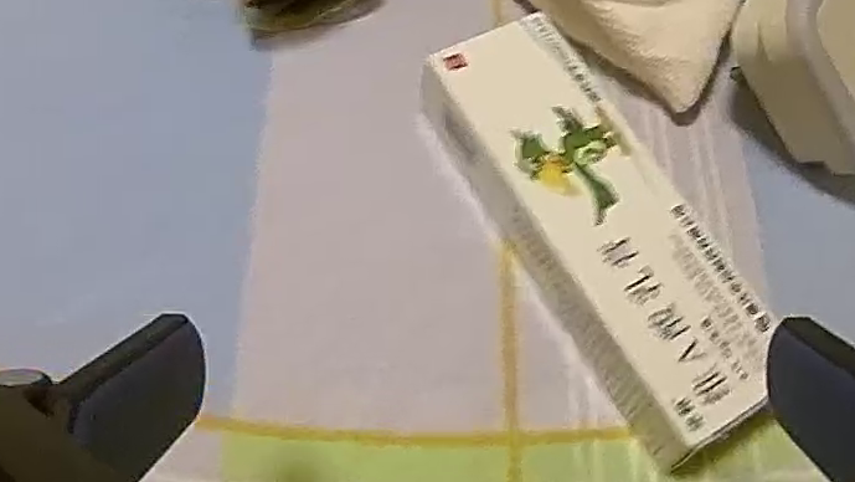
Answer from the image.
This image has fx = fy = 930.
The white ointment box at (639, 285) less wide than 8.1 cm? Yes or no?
yes

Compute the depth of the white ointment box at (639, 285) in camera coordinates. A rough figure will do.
approx. 22 cm

